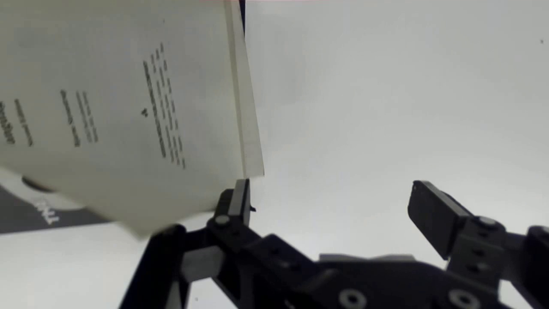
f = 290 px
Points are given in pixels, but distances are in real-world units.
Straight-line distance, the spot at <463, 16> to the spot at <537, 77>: 11 cm.
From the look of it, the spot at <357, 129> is 32 cm from the camera.
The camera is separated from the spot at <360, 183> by 34 cm.
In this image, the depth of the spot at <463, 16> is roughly 29 cm.
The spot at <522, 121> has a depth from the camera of 33 cm.
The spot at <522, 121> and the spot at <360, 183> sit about 19 cm from each other.
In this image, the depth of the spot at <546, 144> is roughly 34 cm.
